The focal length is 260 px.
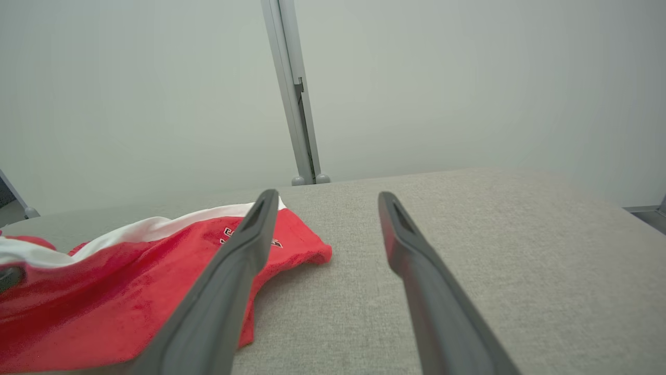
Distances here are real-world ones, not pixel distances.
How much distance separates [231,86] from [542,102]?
2.404 ft

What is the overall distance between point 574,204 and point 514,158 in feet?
1.367

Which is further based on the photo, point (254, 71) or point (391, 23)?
point (254, 71)

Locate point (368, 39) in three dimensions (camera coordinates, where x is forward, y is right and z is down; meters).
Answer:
(0.538, 0.080, -0.310)

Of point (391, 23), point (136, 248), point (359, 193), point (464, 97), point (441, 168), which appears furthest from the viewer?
point (441, 168)

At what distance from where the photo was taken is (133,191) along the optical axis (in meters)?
0.761

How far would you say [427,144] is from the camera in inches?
25.16

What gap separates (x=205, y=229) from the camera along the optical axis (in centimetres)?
27.6

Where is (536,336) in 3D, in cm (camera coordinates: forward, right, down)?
(16.1, 13.6, 10.1)

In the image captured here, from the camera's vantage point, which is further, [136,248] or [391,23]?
[391,23]

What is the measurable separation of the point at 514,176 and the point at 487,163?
33.7 cm

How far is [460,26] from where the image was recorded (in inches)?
20.22

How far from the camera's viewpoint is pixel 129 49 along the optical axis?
1.882 ft

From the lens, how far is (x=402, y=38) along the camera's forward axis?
533 mm

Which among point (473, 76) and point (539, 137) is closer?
point (473, 76)

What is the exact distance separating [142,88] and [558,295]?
83.5 centimetres

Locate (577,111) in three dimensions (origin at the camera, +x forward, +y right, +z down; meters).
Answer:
(0.572, 0.581, -0.172)

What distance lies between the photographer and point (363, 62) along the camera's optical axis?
560mm

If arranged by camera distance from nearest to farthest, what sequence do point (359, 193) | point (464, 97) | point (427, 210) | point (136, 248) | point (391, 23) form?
1. point (136, 248)
2. point (427, 210)
3. point (359, 193)
4. point (391, 23)
5. point (464, 97)

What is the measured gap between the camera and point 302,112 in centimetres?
64.0

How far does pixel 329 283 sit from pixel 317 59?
19.74 inches

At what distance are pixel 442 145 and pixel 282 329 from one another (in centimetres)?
58.7

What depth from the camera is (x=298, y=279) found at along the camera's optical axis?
230 mm
